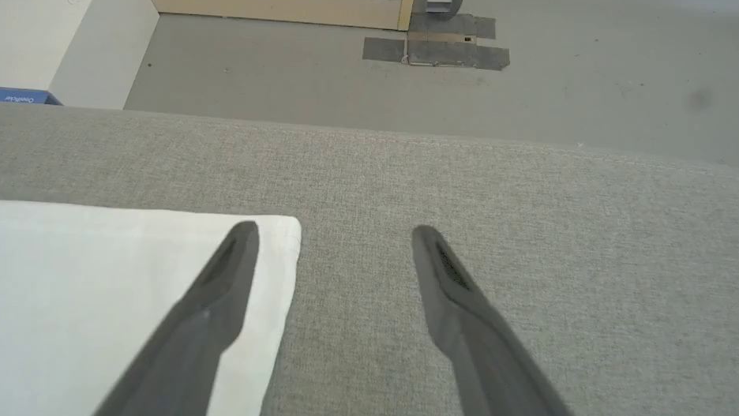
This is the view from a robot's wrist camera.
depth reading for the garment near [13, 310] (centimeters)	15.8
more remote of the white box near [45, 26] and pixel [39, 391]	white box near [45, 26]
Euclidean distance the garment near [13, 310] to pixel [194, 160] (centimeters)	11.1
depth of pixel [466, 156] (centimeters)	22.7
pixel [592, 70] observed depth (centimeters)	69.3
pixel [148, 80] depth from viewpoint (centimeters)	65.2
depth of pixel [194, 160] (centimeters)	20.7
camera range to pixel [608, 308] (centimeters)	19.0
